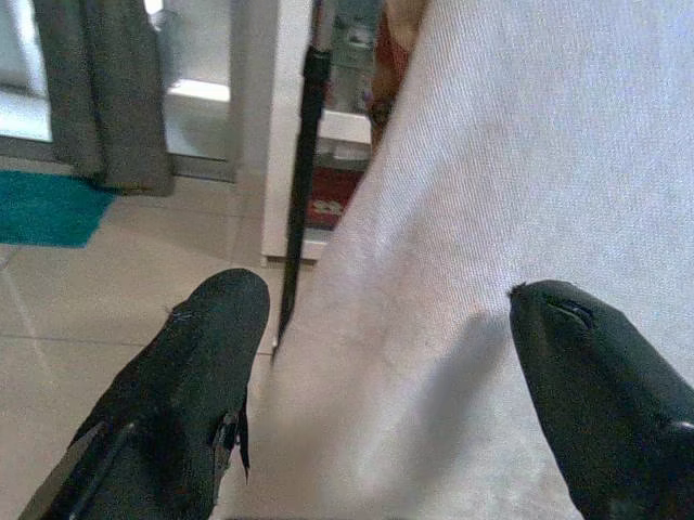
The camera sees the surface at (221, 397) at a depth of 2.8 inches.
Of the surface at (176, 375) and the surface at (447, 433), the one with the larger depth is the surface at (447, 433).
From where the picture was taken, the surface at (587, 138) is about 4.3 inches away.
The surface at (565, 415) is at a depth of 3.0 inches.
The distance separating the surface at (447, 433) and the surface at (221, 397) is roughly 3.3 inches.
